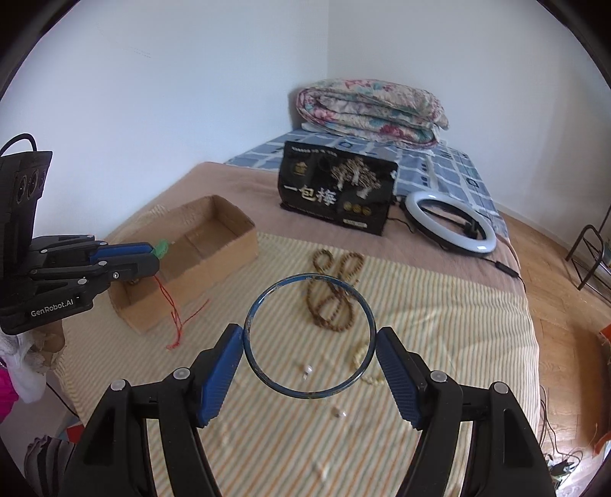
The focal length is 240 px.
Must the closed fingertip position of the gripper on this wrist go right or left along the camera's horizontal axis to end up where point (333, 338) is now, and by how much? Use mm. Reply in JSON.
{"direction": "right", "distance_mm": 33}

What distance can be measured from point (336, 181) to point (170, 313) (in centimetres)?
37.3

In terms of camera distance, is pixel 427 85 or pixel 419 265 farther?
pixel 427 85

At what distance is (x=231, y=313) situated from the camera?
12.46 inches

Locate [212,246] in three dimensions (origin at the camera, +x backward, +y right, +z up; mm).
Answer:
(-406, -173, 35)

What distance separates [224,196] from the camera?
553 mm

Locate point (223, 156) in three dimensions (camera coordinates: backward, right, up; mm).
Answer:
(-775, -314, 411)

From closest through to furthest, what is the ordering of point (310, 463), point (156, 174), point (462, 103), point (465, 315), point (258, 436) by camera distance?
point (310, 463)
point (258, 436)
point (465, 315)
point (156, 174)
point (462, 103)

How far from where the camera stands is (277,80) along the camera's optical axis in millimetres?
837

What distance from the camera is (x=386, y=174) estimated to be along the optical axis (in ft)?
1.27

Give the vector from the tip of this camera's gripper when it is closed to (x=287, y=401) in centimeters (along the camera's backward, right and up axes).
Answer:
(-10.7, -2.3, -11.8)

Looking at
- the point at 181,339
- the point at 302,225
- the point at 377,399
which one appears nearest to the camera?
the point at 377,399

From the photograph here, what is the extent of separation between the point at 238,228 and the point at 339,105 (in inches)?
36.18

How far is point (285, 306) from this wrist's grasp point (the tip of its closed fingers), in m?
0.20

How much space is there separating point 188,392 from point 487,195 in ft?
3.39

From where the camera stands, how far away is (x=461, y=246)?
39.4 centimetres

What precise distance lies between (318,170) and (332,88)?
0.78m

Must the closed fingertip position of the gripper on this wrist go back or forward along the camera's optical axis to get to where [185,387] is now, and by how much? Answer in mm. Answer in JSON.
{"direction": "back", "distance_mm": 64}

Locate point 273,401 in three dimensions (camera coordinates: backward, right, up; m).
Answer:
(-0.235, -0.038, -0.154)

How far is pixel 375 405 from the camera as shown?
0.757 ft

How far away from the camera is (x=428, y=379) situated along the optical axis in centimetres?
6.9

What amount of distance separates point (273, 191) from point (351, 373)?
0.47 meters

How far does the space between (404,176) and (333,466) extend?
81.0cm

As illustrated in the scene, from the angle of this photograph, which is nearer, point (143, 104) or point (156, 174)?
point (143, 104)

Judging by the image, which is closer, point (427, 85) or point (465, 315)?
point (465, 315)

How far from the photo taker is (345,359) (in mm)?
273

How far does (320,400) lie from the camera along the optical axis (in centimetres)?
23.8
